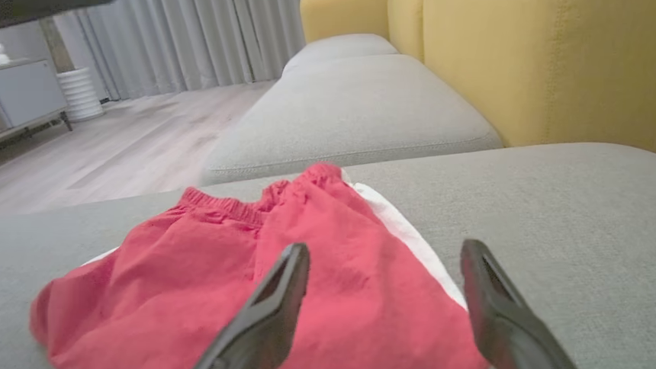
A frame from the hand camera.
Quick one: depth of the yellow backrest at <577, 33>? Roughly is fine.
513 millimetres

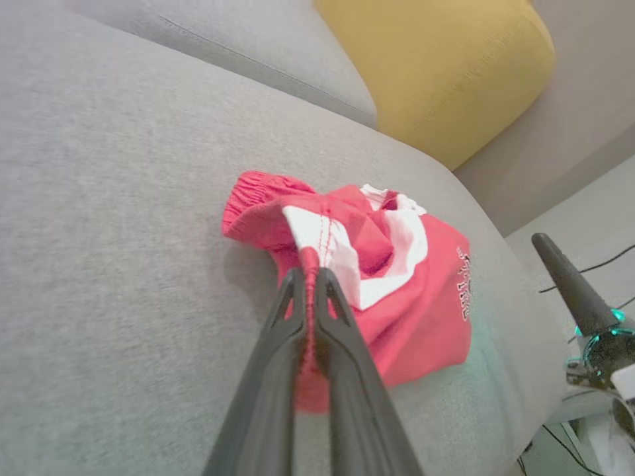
Quick one: depth of the spot at <147, 373>? Roughly is fine.
147 millimetres

